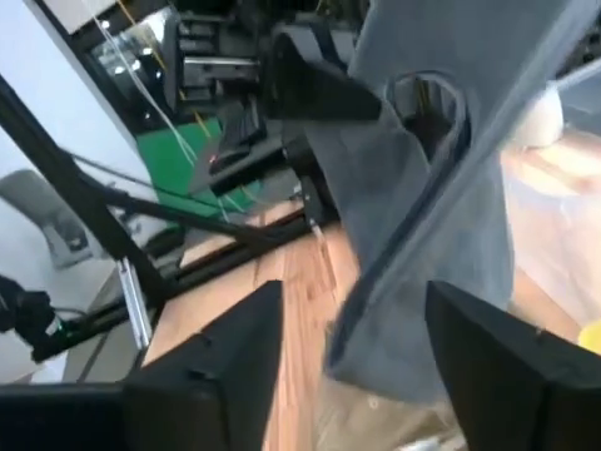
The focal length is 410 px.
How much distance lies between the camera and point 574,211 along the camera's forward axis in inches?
9.08

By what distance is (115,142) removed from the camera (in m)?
3.350

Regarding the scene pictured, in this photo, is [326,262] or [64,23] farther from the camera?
[64,23]

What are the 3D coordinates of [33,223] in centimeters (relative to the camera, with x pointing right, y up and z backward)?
(-188.6, 1.3, -295.1)

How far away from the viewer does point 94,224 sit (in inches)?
26.24

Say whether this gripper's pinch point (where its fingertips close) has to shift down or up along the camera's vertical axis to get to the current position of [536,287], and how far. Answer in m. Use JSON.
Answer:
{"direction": "down", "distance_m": 0.041}

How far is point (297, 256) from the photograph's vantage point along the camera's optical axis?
658 millimetres

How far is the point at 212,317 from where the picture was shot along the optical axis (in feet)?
2.055

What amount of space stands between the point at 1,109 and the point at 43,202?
8.590ft

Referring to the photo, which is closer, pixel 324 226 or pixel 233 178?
pixel 324 226

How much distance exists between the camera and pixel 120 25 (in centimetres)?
335.0

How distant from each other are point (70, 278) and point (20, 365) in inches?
25.19

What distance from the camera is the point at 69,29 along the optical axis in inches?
128.96

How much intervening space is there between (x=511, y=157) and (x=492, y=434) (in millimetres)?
608

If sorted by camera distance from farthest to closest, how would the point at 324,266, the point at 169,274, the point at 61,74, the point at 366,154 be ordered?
1. the point at 61,74
2. the point at 169,274
3. the point at 324,266
4. the point at 366,154

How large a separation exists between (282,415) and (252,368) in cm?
36.5

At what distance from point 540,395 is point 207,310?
63.0cm

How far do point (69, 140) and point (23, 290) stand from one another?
2.812 m

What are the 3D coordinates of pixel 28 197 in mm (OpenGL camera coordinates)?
(-1823, 189, -2801)

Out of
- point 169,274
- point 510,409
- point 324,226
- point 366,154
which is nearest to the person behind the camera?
point 510,409

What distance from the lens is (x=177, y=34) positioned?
0.244 m

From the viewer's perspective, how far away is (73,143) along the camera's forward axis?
3179mm

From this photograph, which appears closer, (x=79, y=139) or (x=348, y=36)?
(x=348, y=36)

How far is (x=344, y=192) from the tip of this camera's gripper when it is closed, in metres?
0.170

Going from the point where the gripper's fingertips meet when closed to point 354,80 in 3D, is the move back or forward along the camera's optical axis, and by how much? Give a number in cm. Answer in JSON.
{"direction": "forward", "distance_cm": 12.9}

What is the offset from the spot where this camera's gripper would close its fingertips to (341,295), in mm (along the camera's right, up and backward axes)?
(36, -70, -410)

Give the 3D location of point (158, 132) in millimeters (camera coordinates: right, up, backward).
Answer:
(-1174, 775, -3430)
